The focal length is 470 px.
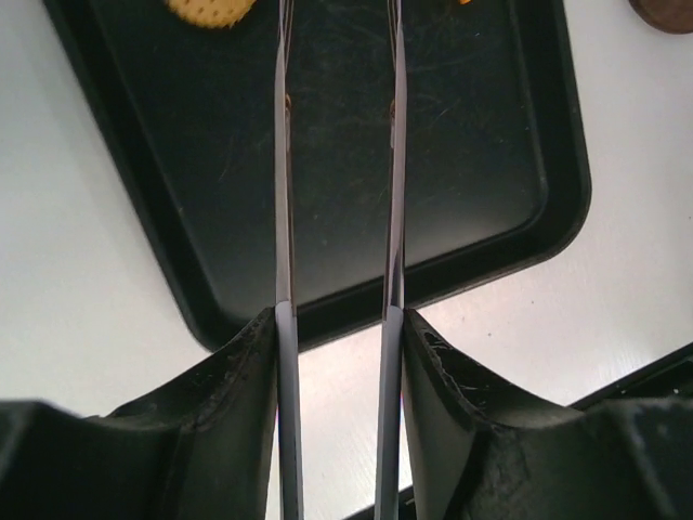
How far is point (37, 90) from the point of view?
227mm

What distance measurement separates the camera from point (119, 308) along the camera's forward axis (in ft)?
0.853

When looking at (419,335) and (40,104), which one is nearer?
(419,335)

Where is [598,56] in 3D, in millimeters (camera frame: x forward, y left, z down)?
(275, -150, -121)

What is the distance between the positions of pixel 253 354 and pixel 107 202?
0.186m

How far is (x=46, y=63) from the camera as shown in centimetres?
22.5

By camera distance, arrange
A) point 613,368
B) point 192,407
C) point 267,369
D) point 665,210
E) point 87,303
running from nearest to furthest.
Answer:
1. point 192,407
2. point 267,369
3. point 87,303
4. point 665,210
5. point 613,368

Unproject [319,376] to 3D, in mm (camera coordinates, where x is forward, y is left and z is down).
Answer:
(293, 17, 73)

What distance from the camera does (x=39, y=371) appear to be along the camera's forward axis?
0.853 ft

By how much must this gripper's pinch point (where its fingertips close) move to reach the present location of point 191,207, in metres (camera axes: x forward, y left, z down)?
(0.104, 0.083, -0.047)

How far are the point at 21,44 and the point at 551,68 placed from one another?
0.890 feet

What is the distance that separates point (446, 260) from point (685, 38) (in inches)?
7.84

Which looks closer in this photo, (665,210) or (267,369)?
(267,369)

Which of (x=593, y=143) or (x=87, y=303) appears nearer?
(x=87, y=303)

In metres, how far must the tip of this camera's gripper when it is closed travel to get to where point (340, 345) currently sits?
0.145

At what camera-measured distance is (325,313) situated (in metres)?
0.275

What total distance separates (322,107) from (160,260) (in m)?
0.117

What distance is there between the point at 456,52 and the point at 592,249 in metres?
0.156

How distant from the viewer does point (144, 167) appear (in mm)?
235

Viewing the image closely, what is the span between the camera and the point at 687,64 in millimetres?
286

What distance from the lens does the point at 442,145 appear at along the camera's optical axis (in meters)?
0.271

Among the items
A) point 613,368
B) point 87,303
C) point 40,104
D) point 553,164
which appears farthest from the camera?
point 613,368

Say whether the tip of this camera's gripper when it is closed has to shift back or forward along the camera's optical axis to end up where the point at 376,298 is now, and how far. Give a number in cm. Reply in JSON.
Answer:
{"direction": "forward", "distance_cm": 12.8}

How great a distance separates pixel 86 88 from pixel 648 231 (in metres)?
0.342

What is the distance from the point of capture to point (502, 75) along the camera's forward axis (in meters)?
0.268

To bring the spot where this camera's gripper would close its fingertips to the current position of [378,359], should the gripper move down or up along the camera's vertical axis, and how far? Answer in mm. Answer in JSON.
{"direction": "down", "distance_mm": 45}

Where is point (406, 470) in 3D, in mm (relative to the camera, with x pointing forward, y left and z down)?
(325, -42, 148)
